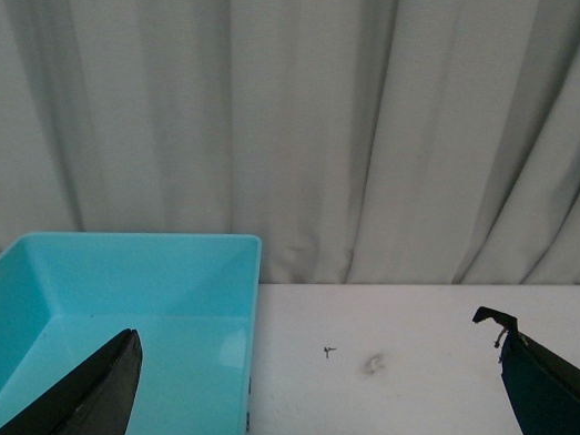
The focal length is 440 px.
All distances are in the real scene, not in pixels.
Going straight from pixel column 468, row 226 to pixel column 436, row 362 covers 15.2 centimeters.
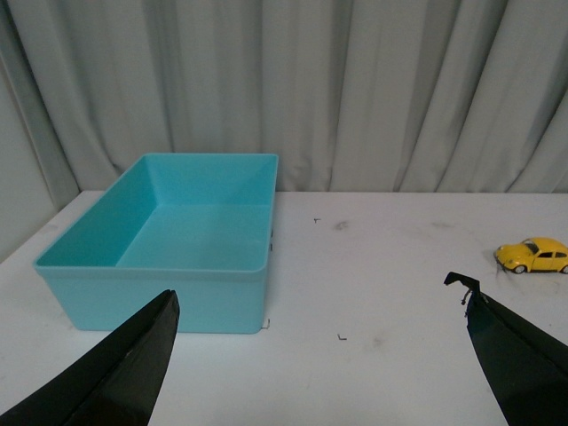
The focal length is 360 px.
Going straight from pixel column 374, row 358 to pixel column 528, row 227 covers 41.7 centimeters.
